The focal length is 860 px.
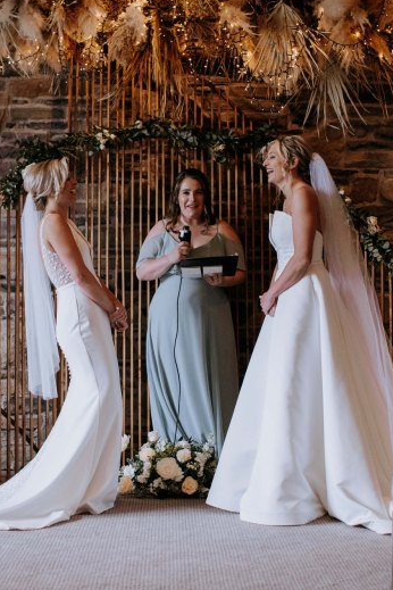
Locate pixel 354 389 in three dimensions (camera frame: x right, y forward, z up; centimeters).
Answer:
(82, 447, -49)

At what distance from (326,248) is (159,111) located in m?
1.67

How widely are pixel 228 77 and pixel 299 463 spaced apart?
2919mm

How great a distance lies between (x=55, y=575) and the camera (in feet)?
10.8

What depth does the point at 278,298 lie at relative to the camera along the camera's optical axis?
4.70 metres

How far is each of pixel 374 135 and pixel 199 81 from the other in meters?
1.34

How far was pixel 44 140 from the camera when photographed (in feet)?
20.1

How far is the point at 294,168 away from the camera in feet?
15.8

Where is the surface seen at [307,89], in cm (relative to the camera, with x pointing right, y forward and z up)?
(80, 624, 148)

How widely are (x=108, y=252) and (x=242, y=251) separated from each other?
0.97 meters

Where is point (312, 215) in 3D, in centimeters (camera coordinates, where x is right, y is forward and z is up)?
(63, 465, 43)

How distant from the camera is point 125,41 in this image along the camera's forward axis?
5.30 m

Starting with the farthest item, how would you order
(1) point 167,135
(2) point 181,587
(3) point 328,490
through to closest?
(1) point 167,135 > (3) point 328,490 > (2) point 181,587

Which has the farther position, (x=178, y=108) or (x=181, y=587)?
(x=178, y=108)

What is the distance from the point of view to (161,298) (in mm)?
5409

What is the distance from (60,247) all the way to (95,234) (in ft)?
4.54

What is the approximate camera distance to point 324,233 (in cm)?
484

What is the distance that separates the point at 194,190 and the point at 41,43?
51.7 inches

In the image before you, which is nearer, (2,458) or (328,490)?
(328,490)

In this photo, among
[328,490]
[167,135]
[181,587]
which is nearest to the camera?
[181,587]

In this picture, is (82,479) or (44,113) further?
(44,113)

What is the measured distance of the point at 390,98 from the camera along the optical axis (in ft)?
20.6

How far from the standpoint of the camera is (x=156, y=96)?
583 cm
